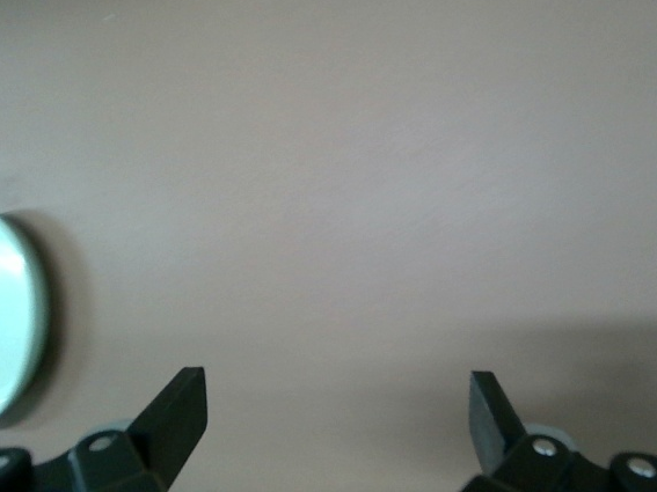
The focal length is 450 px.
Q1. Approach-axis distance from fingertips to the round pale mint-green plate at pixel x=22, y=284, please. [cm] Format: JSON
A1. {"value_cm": 22.3}

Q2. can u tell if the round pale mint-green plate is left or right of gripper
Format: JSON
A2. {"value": "left"}

